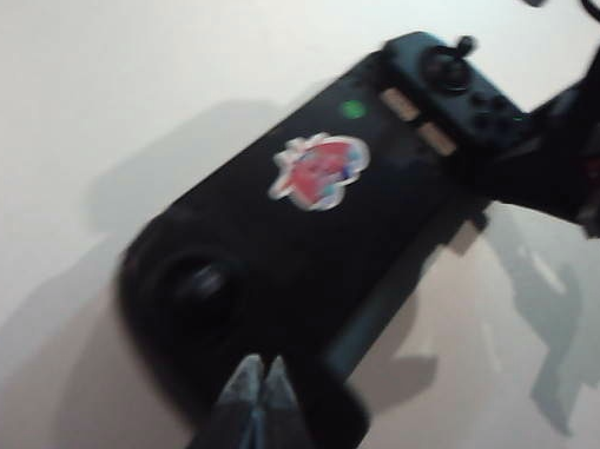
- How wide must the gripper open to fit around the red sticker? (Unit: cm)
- Approx. 3.8cm
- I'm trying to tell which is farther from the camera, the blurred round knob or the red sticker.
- The red sticker
